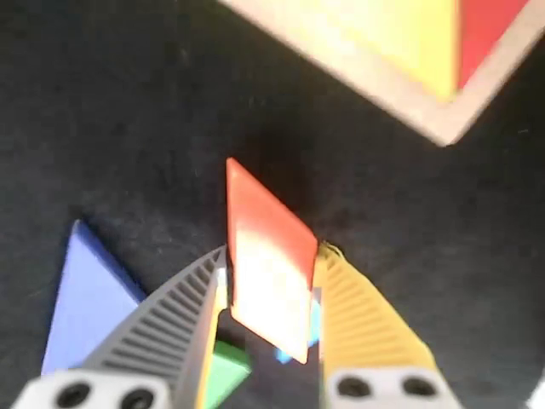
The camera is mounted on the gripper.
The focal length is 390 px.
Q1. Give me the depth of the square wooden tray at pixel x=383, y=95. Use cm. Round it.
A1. Roughly 11 cm

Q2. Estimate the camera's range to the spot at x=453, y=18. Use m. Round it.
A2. Roughly 0.10 m

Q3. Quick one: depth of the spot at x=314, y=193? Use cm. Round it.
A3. Roughly 13 cm

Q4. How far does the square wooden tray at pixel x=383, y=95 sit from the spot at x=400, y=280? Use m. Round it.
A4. Roughly 0.08 m

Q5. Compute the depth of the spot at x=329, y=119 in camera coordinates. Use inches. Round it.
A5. Roughly 4 in

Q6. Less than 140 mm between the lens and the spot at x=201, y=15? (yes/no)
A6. Yes

